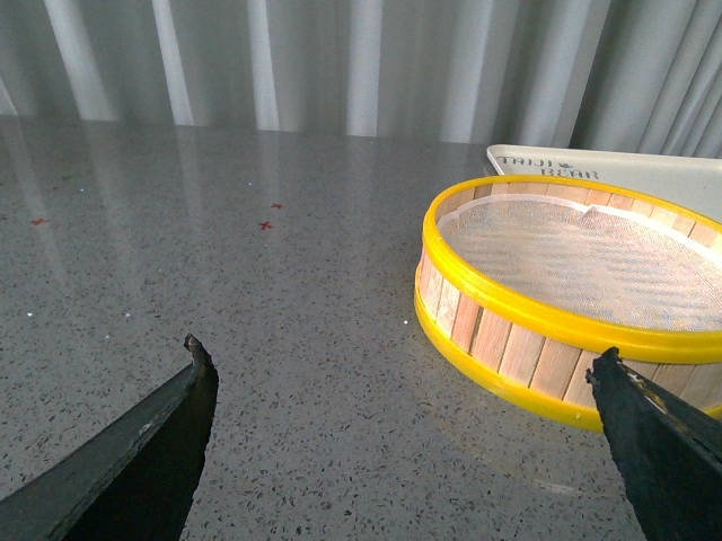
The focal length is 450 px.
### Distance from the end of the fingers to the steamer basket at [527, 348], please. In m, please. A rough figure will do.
0.16 m, roughly.

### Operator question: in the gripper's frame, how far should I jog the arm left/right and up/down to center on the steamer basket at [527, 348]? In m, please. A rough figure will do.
Move the gripper 0.08 m to the right and 0.08 m down.

